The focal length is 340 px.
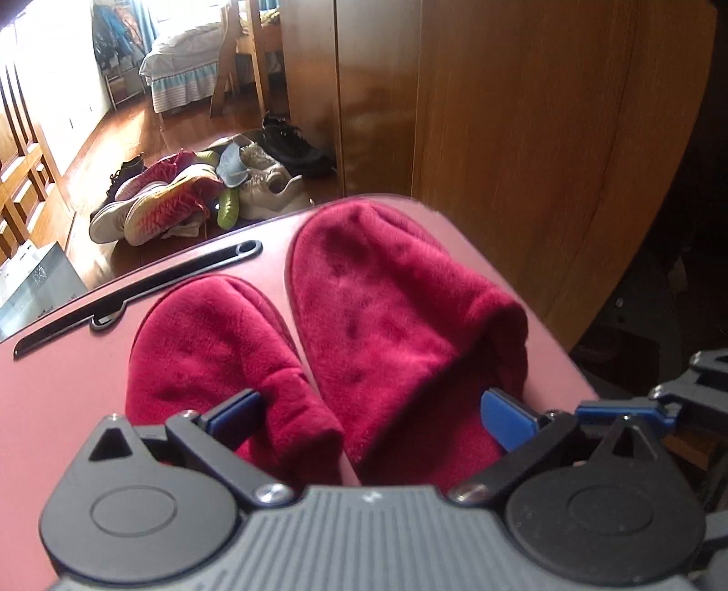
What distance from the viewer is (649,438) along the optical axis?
0.066 meters

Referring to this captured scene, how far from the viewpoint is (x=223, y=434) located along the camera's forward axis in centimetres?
10.1

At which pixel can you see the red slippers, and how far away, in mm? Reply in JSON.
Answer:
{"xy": [364, 328], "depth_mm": 168}

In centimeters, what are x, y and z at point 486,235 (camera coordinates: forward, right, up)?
(28.8, 10.4, 7.1)

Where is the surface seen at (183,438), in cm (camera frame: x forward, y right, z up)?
(7.8, -5.1, -3.4)

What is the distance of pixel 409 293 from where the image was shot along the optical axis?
172 millimetres

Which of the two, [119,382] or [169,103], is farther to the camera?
[169,103]

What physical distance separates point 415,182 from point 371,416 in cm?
27.5

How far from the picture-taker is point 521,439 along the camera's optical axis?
3.97 inches

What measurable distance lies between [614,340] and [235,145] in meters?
0.905

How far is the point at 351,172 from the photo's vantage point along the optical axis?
1.856ft

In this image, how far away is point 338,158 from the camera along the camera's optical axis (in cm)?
59.0

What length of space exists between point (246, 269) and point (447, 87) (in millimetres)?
223

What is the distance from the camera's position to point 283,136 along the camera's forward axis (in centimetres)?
80.2

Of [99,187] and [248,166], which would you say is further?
[99,187]

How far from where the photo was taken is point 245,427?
11.8 centimetres

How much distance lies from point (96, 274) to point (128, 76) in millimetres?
3326

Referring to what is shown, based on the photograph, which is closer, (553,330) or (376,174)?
(553,330)
